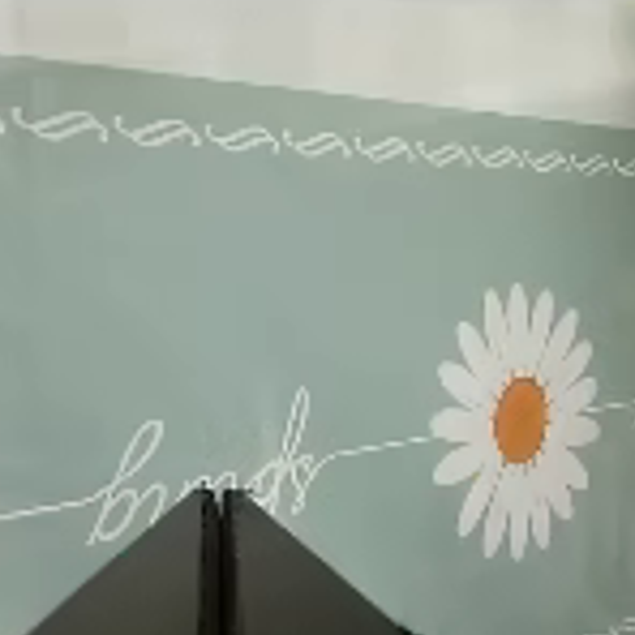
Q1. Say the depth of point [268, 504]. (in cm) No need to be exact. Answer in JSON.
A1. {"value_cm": 36}

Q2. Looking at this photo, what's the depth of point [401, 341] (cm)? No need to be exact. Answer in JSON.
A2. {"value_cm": 40}

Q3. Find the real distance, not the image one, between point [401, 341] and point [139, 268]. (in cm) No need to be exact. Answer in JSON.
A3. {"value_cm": 12}

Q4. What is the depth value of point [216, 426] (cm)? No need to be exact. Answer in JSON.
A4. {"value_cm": 34}

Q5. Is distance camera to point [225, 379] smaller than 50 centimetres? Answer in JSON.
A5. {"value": true}

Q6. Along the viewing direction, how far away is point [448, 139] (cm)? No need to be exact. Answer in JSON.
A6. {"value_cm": 42}

